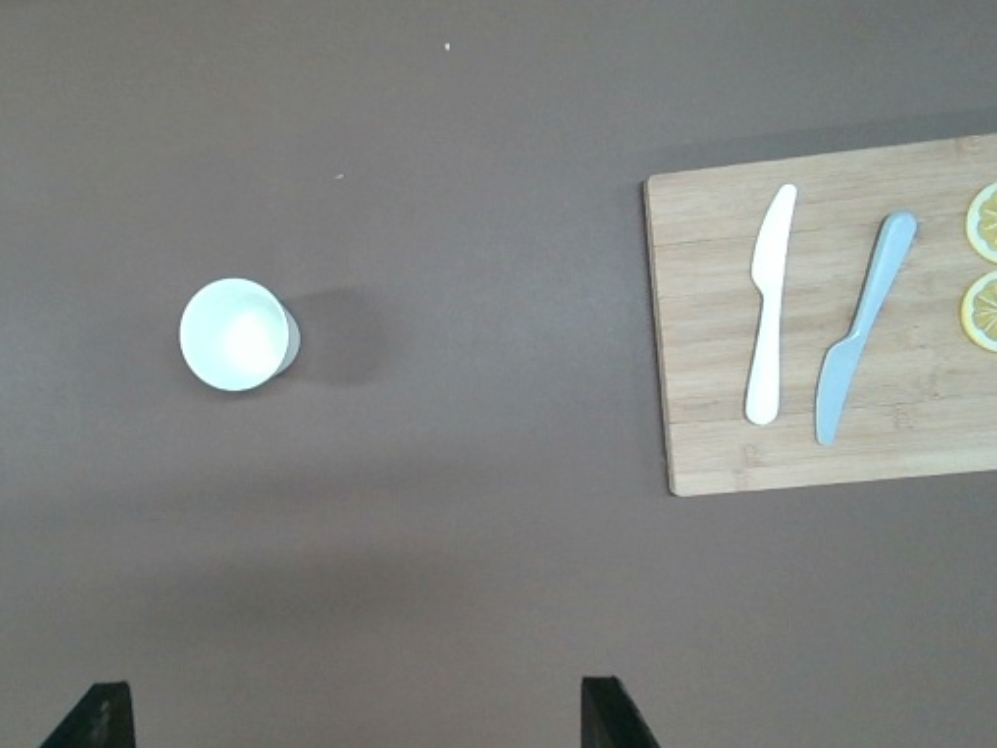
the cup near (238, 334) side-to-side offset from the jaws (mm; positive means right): -106
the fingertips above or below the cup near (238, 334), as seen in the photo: below
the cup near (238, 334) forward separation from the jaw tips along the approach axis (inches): 15.4
